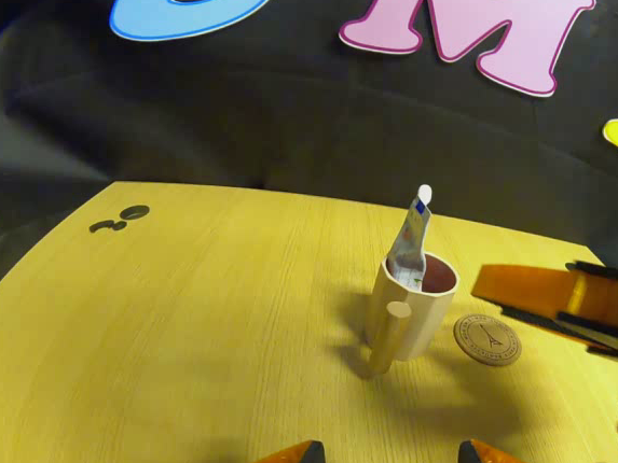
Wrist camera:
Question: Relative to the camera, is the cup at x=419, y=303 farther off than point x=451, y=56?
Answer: No.

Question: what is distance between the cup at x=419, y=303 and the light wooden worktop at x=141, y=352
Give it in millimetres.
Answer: My estimate is 277 mm.

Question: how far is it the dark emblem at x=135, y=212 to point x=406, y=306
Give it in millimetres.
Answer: My estimate is 484 mm.

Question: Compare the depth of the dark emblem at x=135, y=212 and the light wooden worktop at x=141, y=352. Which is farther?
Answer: The dark emblem is more distant.

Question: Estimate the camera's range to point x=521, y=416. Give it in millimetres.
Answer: 253 mm, roughly.

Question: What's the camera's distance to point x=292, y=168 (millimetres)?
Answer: 602 mm from the camera.

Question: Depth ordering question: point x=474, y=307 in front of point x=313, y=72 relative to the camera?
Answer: Yes.

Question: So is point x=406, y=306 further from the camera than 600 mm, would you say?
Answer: No.

